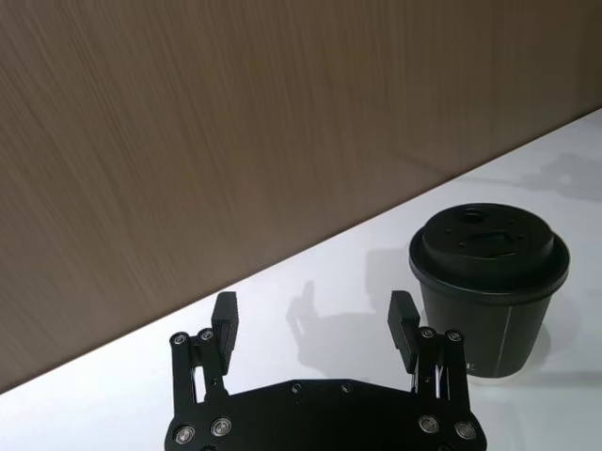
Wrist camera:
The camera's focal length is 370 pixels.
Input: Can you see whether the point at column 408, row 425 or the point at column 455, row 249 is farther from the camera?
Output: point at column 455, row 249
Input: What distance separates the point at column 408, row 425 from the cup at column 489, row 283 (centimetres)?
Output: 11.7
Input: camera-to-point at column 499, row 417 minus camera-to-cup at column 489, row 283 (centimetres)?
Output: 3.1
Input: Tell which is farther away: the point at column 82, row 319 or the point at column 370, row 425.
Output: point at column 82, row 319
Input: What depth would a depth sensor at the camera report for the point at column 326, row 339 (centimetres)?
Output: 31.7
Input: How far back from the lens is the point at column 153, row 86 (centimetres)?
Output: 30.6
